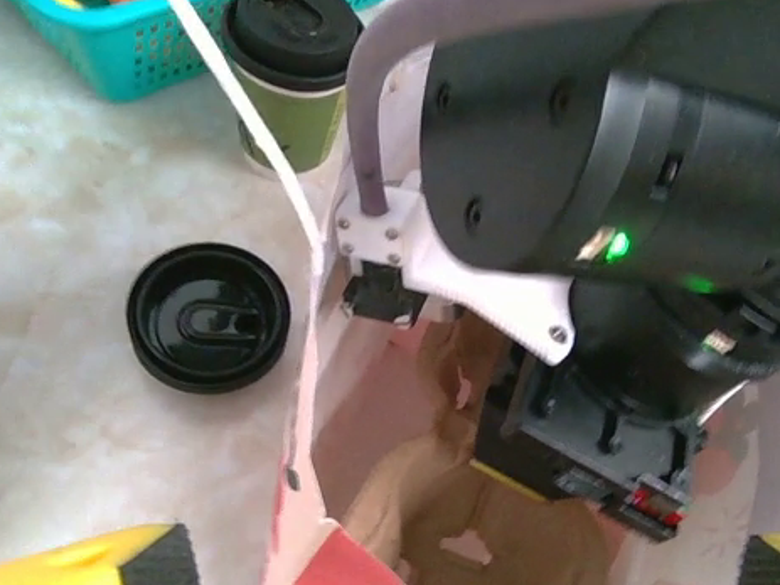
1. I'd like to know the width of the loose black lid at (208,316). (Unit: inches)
That'd be about 3.5 inches.
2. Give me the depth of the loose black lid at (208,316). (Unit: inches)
Roughly 15.6 inches.
